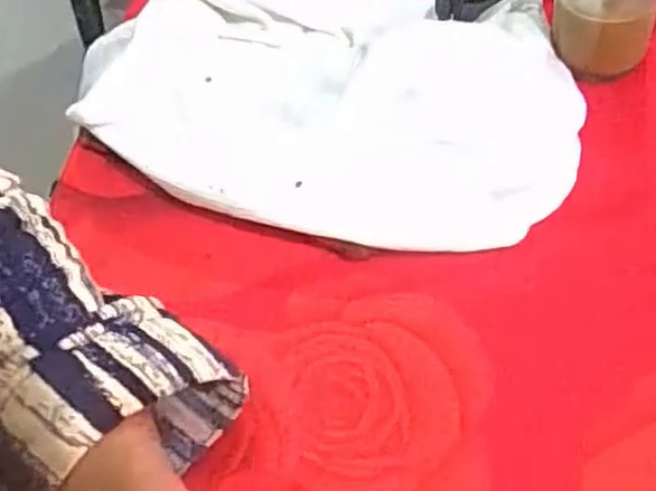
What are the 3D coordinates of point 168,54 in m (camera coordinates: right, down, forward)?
(-0.075, -0.092, 0.365)

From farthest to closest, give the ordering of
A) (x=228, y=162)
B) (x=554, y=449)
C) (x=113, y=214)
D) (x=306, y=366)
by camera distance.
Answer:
1. (x=113, y=214)
2. (x=228, y=162)
3. (x=306, y=366)
4. (x=554, y=449)

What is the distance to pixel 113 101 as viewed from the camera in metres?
0.35

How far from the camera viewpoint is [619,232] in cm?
30.1

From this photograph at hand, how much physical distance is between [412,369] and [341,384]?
28mm

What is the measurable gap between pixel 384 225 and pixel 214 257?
7.8 cm

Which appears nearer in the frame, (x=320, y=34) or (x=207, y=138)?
(x=207, y=138)

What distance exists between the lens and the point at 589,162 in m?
0.32

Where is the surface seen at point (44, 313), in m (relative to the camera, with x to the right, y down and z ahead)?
(-0.094, 0.022, 0.268)

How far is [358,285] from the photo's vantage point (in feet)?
1.02

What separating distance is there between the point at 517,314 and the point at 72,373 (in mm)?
160

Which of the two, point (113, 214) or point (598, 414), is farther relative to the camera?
point (113, 214)

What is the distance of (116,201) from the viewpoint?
0.36 m

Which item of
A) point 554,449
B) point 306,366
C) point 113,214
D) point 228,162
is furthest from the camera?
point 113,214

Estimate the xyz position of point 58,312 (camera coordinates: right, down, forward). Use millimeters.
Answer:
(-90, 22, 270)

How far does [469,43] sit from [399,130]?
54 millimetres

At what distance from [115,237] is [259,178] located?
7.6 centimetres

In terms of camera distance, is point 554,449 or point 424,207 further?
point 424,207

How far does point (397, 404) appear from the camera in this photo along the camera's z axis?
0.28 meters

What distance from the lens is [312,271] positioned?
321 mm

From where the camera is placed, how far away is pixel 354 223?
1.007 feet

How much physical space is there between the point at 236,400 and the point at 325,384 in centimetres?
3.3

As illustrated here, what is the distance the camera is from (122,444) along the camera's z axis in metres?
0.23
